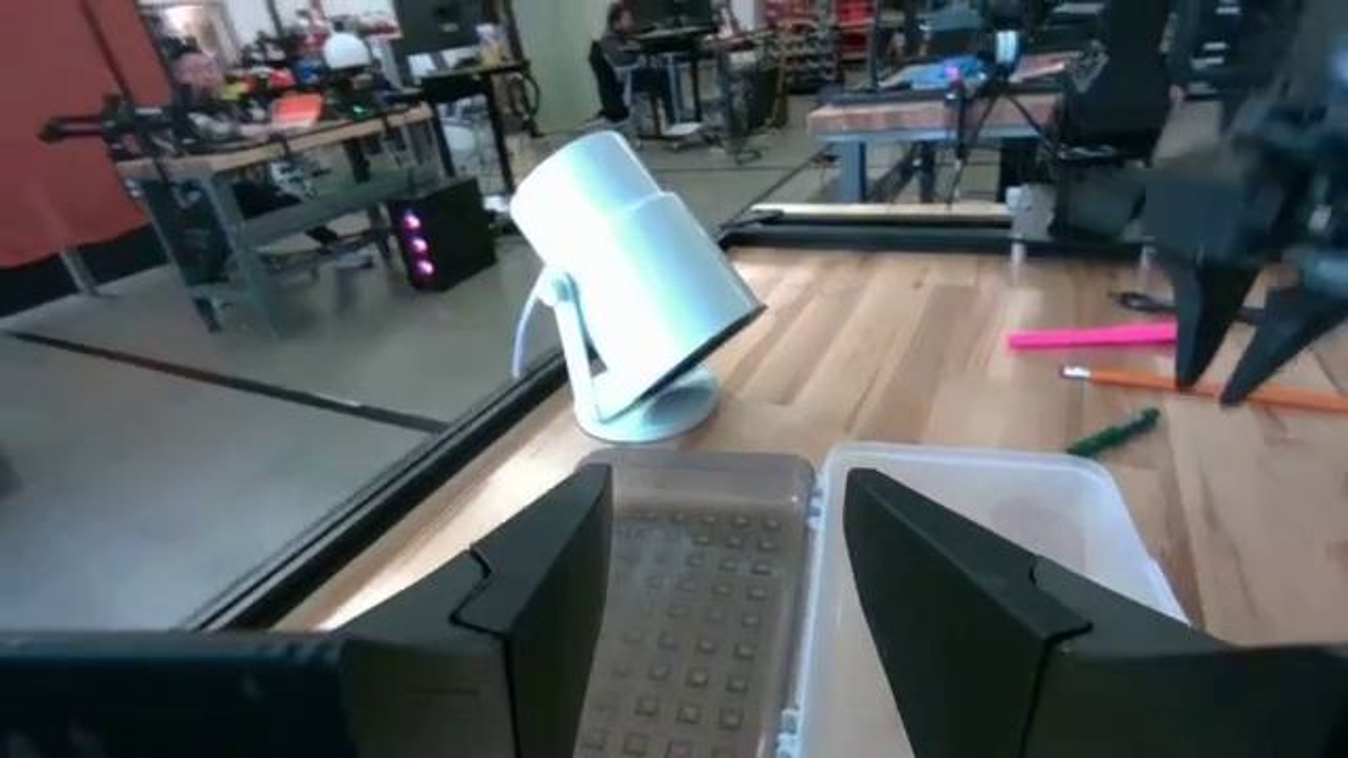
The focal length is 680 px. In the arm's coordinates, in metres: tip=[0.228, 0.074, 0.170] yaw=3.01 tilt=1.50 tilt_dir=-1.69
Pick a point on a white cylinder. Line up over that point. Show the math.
White cylinder: at (611, 230)
Where the gripper would land: below the picture
Error right in the picture ≈ -0.055 m
Error up in the picture ≈ 0.314 m
Picture right, in the arm's axes = (cos(yaw), sin(yaw)) = (cos(3.01), sin(3.01)) = (-0.991, 0.131)
Picture up, in the arm's axes = (-sin(yaw), cos(yaw)) = (-0.131, -0.991)
Move = error right * picture right + error up * picture up = -0.055 * (-0.991, 0.131) + 0.314 * (-0.131, -0.991) = (0.013, -0.318) m
Target = tip + move = (0.228, 0.074) + (0.013, -0.318) = (0.241, -0.244) m
Distance to move = sqrt(0.013^2 + (-0.318)^2) = 0.318 m
Lined up before moving (within 0.02 m)? 0.318 >= 0.02, so no
